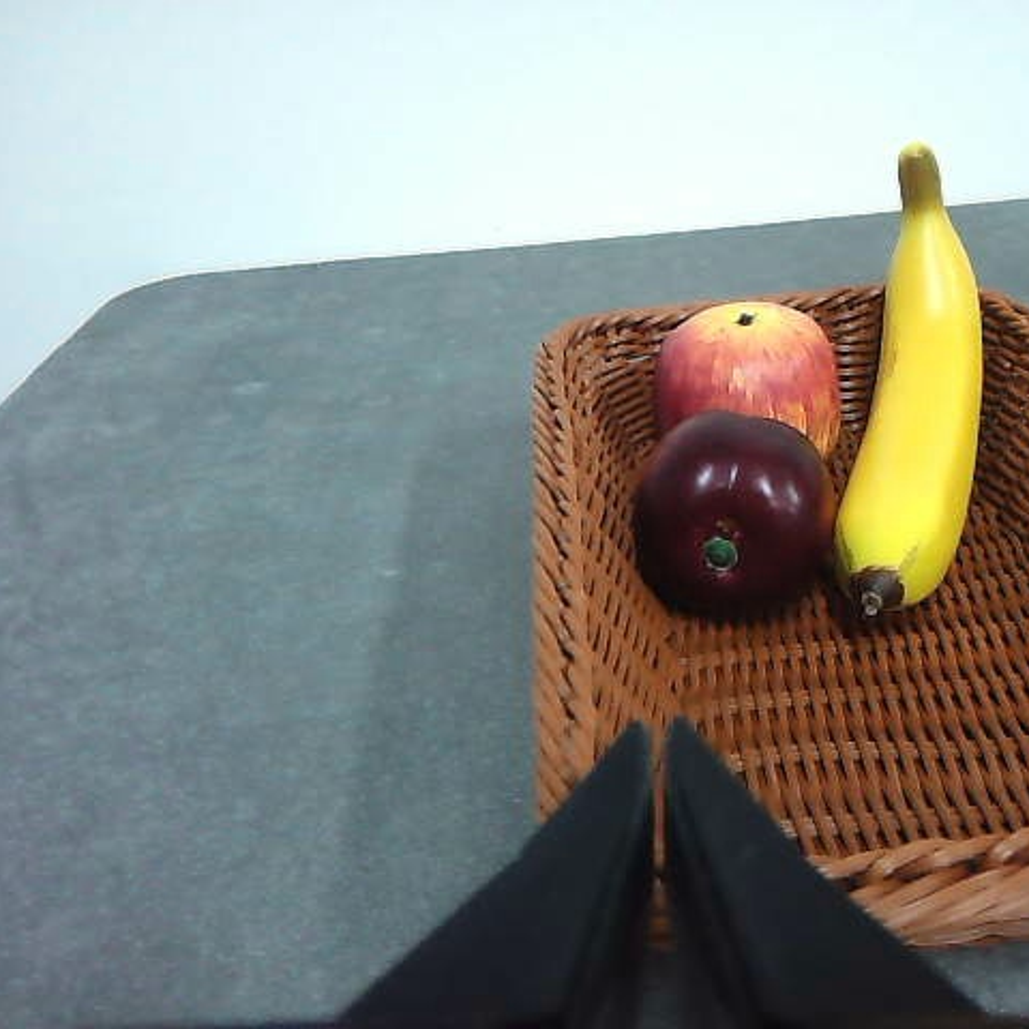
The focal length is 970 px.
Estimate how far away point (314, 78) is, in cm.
63.0
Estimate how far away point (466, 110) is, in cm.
65.2
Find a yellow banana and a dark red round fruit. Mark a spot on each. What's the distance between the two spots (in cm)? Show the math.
Yellow banana: at (903, 509), depth ≈ 29.7 cm
Dark red round fruit: at (736, 502), depth ≈ 28.8 cm
Offset in the image plane ≈ 5.2 cm
Depth offset = 29.7 − 28.8 = 0.9 cm
Distance = √(offset in the image plane² + depth offset²) = √(5.2² + 0.9²) = 5.3 cm
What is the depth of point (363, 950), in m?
0.235
